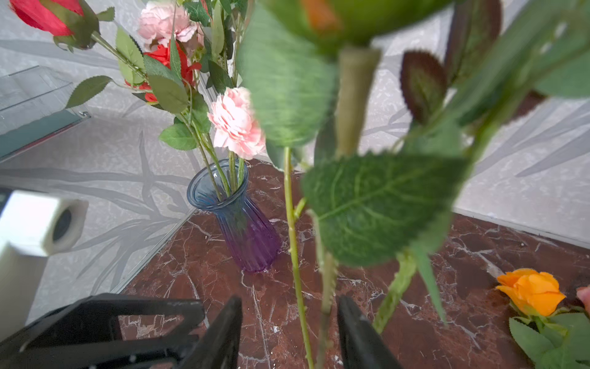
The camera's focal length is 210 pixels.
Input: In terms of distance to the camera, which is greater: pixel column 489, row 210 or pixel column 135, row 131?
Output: pixel column 135, row 131
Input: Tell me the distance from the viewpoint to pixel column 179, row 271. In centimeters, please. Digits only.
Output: 49.4
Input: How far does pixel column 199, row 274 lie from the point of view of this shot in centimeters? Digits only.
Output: 47.9
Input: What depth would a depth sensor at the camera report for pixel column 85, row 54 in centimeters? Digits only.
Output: 41.6
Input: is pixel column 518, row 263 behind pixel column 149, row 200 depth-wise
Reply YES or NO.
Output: NO
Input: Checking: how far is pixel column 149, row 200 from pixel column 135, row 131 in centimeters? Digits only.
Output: 18.1
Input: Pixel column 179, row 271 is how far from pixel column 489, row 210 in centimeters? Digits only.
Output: 69.6
